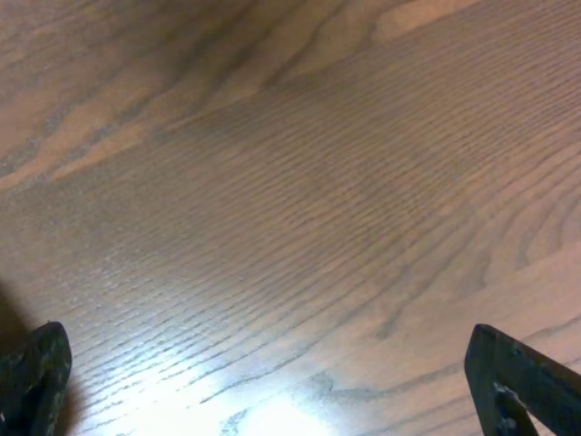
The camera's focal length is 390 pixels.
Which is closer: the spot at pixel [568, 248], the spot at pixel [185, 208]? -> The spot at pixel [185, 208], I think.
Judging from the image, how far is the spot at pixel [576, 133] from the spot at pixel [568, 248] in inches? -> It's about 3.2 inches.
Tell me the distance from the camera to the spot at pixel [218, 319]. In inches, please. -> Its depth is about 9.6 inches.
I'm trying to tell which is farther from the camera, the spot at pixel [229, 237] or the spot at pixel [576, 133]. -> I think the spot at pixel [576, 133].
